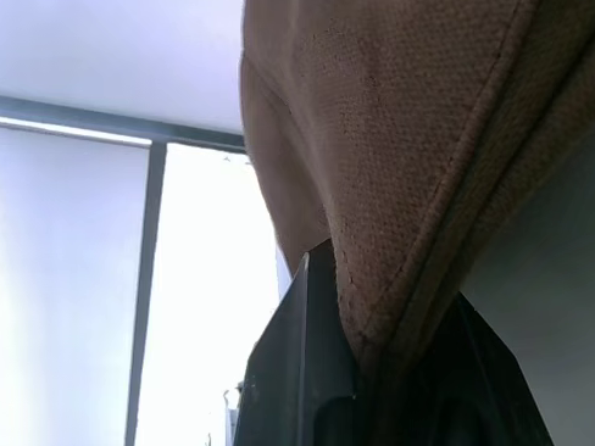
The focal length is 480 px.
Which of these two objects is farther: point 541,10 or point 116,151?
point 116,151

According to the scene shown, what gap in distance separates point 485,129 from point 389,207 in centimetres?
1.5

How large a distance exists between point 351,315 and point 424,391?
15 millimetres

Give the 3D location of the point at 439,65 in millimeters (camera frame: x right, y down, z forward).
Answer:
(18, -20, 60)

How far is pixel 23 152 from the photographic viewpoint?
3.203ft

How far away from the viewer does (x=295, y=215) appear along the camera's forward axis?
14.1 cm

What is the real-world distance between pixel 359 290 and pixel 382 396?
0.016 metres

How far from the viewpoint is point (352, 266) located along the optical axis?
6.5 cm

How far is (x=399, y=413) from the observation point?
0.222 ft

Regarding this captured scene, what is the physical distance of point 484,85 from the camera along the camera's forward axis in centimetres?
5.5

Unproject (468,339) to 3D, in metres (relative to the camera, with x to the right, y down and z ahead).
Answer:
(0.023, 0.015, 0.063)

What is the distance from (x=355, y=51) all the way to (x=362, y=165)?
21 mm

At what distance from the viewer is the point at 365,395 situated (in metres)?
0.063

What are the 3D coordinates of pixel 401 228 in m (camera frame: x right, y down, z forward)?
(0.013, 0.001, 0.060)

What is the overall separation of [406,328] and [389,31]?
42 millimetres

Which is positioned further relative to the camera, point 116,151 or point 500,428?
point 116,151

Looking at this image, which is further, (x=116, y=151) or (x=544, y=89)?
(x=116, y=151)

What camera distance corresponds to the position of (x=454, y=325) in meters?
0.065

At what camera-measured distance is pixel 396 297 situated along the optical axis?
2.36 inches

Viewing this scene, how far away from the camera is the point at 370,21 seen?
7.5 centimetres
